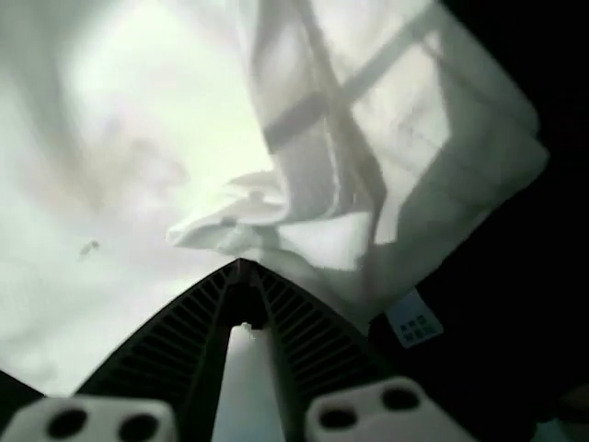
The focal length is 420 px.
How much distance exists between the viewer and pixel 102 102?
0.12 m

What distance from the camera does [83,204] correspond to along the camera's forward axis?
0.444 feet

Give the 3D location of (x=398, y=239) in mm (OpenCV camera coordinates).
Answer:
(35, 8, 129)

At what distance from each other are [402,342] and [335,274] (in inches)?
1.64

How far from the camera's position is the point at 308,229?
0.431 feet

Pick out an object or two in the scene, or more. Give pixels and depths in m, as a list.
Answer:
- small white tag (414, 322): 0.147 m

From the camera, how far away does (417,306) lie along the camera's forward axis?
0.470 feet

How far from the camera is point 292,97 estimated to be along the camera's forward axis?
0.11 metres

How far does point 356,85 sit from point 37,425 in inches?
4.06

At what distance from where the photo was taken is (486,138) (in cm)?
11.4

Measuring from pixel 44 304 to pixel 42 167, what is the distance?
5.3cm

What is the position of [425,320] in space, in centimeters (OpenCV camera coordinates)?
(5.0, 3.7, 14.7)

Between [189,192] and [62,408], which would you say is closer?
[62,408]

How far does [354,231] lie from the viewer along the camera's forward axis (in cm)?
12.8

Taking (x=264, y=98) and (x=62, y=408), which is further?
(x=264, y=98)

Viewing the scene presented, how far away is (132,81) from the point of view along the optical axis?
11.8 cm
